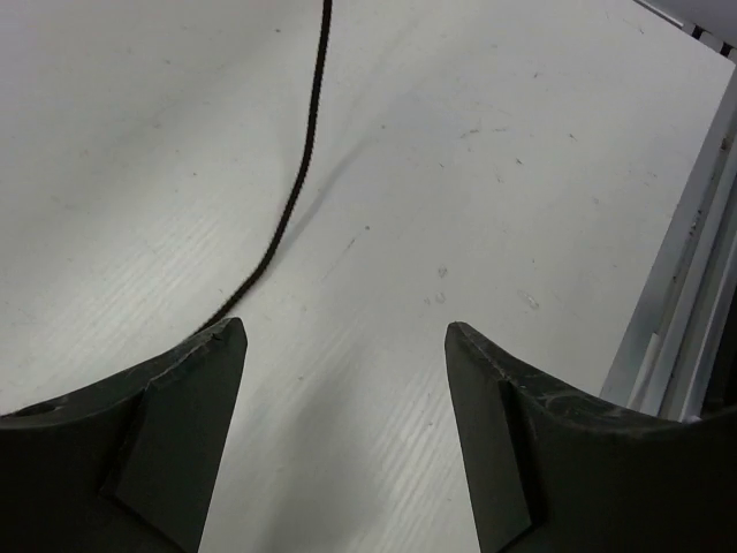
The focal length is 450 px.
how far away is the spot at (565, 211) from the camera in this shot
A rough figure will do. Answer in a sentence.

I'd estimate 29 cm.

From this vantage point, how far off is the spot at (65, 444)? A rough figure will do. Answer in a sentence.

The camera is 6 cm from the spot at (65, 444).

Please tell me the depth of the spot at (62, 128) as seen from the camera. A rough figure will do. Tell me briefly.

24 cm or so.

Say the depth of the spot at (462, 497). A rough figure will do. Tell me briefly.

Maybe 21 cm.

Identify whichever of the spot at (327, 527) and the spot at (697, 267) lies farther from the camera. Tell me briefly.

Probably the spot at (697, 267).

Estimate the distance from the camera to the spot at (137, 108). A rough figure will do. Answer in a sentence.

The depth is 25 cm.

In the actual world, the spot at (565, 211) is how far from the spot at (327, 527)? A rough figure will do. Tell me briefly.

Around 23 cm, point to point.

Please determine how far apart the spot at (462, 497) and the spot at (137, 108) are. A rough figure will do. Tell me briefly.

Around 27 cm, point to point.

